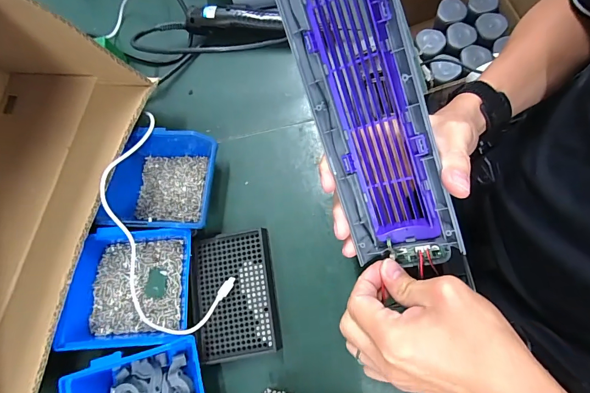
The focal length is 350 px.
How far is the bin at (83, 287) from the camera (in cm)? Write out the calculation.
Endpoints: (62, 310), (188, 310)
Actual size ≈ 13.9 cm
Size in pixels = 188 − 62 = 126 px
Depth = focal length × actual size / size in pixels = 350 × 13.9 / 126 = 38.6 cm
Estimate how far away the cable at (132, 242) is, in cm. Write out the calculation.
Endpoints: (117, 157), (201, 328)
Actual size ≈ 21.0 cm
Size in pixels = √((201 − 117)² + (328 − 157)²) = 191 px
Depth = focal length × actual size / size in pixels = 350 × 21.0 / 191 = 38.5 cm
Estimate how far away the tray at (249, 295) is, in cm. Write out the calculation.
Endpoints: (221, 234), (237, 359)
Actual size ≈ 14.4 cm
Size in pixels = √((237 − 221)² + (359 − 234)²) = 126 px
Depth = focal length × actual size / size in pixels = 350 × 14.4 / 126 = 40.0 cm
